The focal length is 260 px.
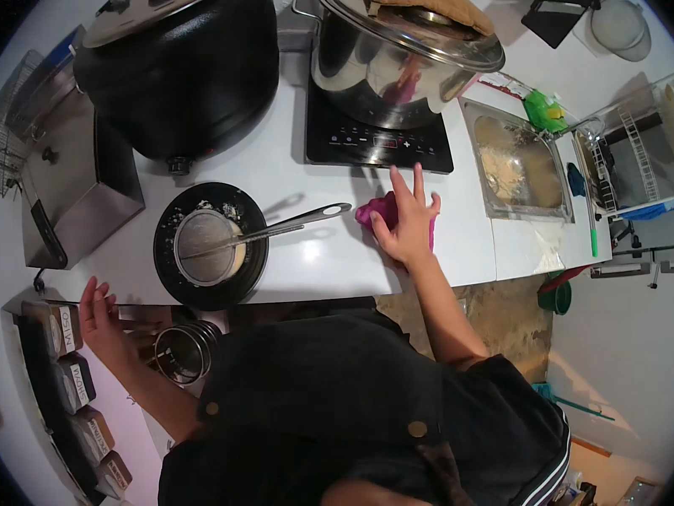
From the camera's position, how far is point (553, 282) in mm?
1262

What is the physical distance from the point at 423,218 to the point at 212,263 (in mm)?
342

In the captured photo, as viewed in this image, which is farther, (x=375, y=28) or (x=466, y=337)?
(x=466, y=337)

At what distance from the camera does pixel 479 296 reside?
54.96 inches

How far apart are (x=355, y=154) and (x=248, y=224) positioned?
212 millimetres

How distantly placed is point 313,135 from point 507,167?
745 mm

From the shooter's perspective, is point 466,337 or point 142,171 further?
point 142,171

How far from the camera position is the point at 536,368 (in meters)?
1.380

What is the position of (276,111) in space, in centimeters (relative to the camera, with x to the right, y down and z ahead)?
(-12.4, -28.7, 45.8)

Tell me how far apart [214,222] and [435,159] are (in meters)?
0.404

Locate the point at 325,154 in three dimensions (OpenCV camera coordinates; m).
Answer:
(-0.020, -0.164, 0.408)

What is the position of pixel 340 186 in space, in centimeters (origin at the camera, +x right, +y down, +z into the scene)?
(0.7, -12.3, 46.5)

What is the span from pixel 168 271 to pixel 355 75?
0.439m

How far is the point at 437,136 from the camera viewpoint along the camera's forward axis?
1.432 feet

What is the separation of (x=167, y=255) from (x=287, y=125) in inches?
12.93

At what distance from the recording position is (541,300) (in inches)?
55.50

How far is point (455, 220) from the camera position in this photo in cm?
50.2

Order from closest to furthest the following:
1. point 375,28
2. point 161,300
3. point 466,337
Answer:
point 375,28 → point 466,337 → point 161,300

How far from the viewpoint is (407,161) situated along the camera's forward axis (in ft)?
1.406

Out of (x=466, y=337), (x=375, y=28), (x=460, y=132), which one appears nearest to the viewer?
(x=375, y=28)

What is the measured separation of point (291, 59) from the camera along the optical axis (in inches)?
18.84

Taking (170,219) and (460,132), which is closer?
(170,219)

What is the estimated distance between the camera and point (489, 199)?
0.527 m
